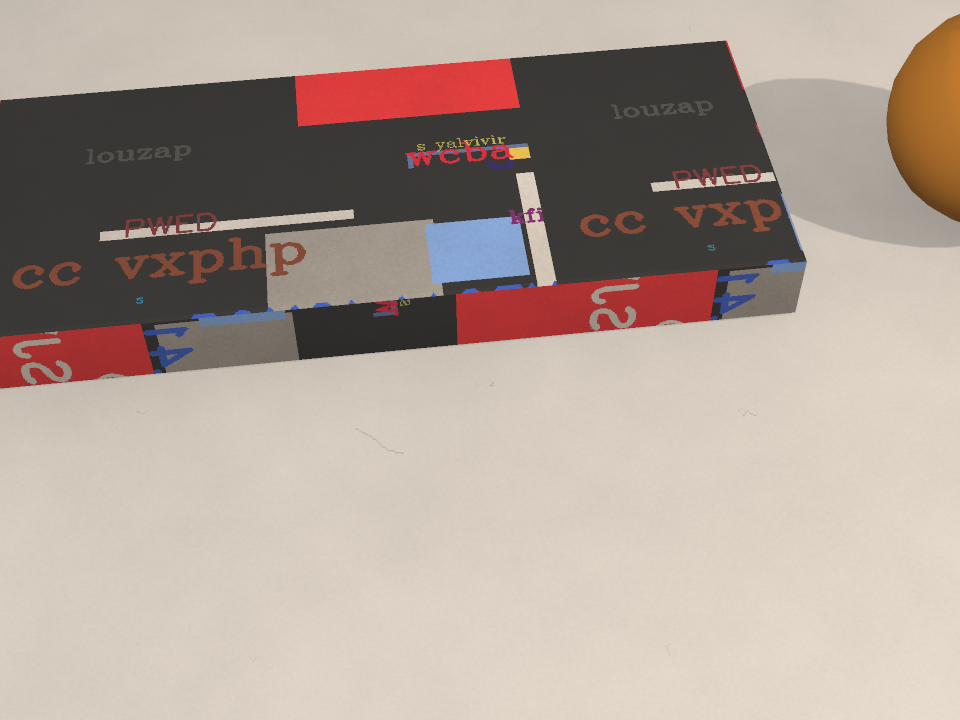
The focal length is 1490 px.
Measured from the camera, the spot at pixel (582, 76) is 42cm away.
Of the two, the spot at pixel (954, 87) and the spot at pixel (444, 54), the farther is the spot at pixel (444, 54).
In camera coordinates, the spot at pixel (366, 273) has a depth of 37cm.
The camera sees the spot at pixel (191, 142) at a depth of 40cm.
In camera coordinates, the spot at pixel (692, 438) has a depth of 36cm.
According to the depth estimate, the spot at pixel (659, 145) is 40cm from the camera.
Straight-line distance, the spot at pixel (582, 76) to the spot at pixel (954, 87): 10cm.
